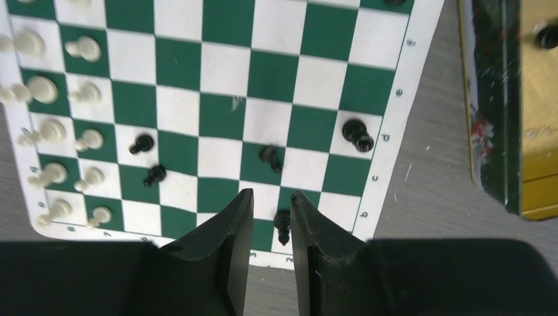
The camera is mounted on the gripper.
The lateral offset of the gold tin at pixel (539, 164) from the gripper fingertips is 223 millimetres to the right.
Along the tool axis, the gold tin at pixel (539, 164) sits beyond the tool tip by 66 millimetres.
